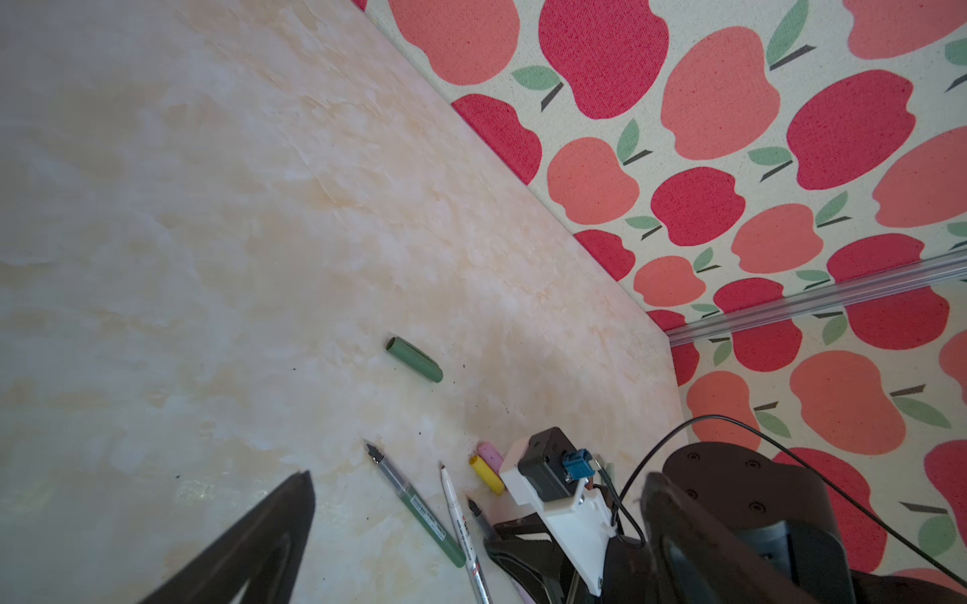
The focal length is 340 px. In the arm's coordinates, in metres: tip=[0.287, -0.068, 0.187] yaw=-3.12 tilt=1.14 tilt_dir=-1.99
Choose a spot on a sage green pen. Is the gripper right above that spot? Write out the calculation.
Sage green pen: pixel (401, 485)
Going straight down, the gripper lands at: (275, 494)
Gap right in the picture ≈ 0.083 m
Gap up in the picture ≈ 0.004 m
Picture right, in the arm's axes = (cos(yaw), sin(yaw)) = (cos(-3.12), sin(-3.12)) = (-1.000, -0.022)
Picture up, in the arm's axes = (-sin(yaw), cos(yaw)) = (0.022, -1.000)
Move = gap right × picture right + gap up × picture up = 0.083 × (-1.000, -0.022) + 0.004 × (0.022, -1.000) = (-0.083, -0.006) m
New position = tip + move = (0.287, -0.068) + (-0.083, -0.006) = (0.204, -0.074) m
Length of the move = √((-0.083)² + (-0.006)²) = 0.083 m
Lined up (within 0.02 m)? 0.083 ≥ 0.02, so no
